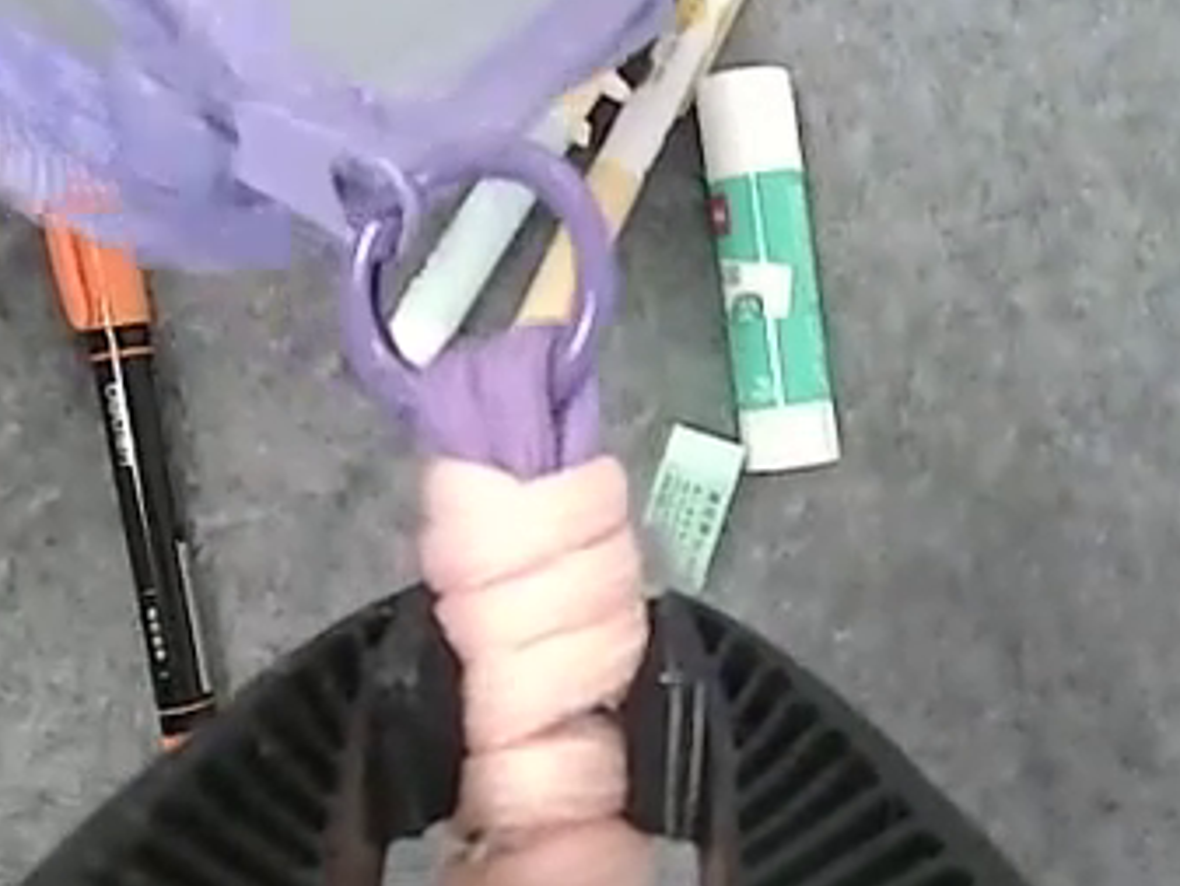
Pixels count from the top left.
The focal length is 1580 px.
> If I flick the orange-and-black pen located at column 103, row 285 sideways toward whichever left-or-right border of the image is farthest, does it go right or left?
Right.
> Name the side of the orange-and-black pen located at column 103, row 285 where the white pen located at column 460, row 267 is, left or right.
Right.
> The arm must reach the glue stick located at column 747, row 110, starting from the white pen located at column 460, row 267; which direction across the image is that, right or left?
Right.
